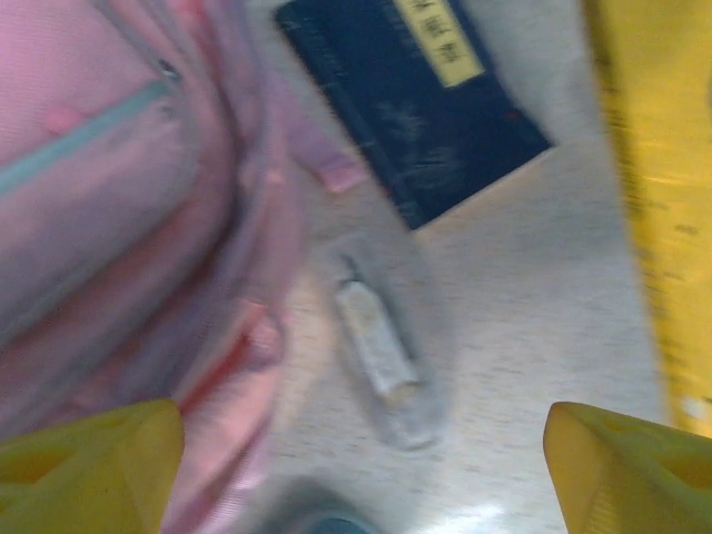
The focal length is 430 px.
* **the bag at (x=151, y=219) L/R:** left
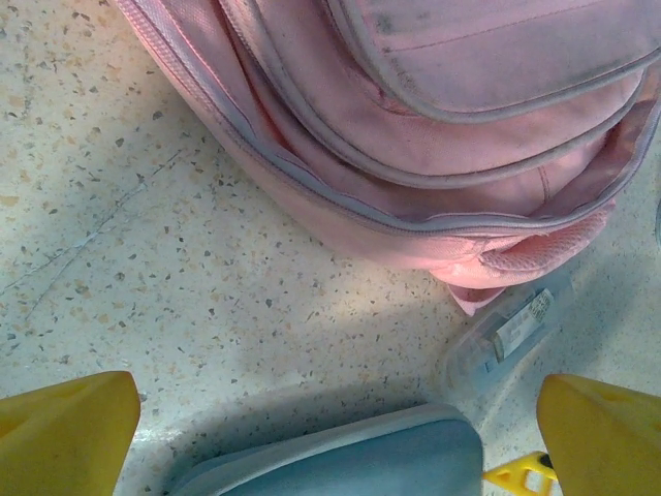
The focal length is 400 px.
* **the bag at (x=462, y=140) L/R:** right
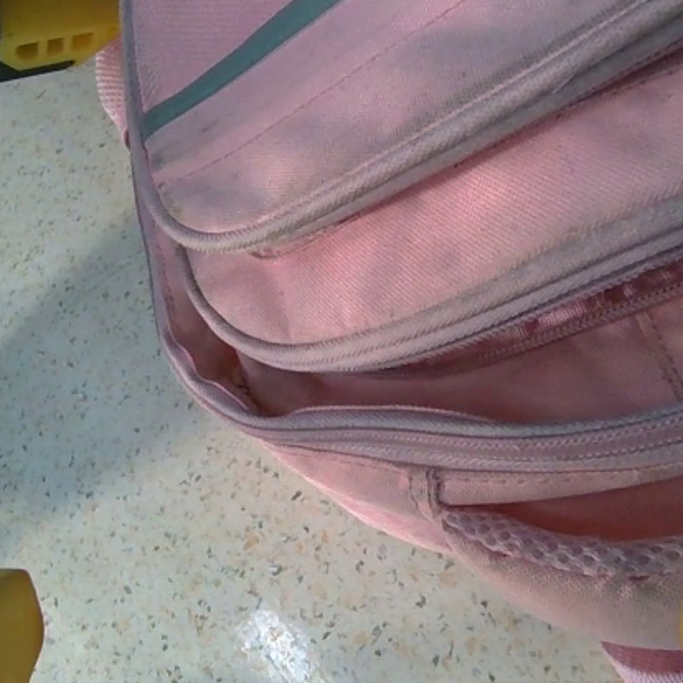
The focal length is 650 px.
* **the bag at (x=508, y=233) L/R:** right
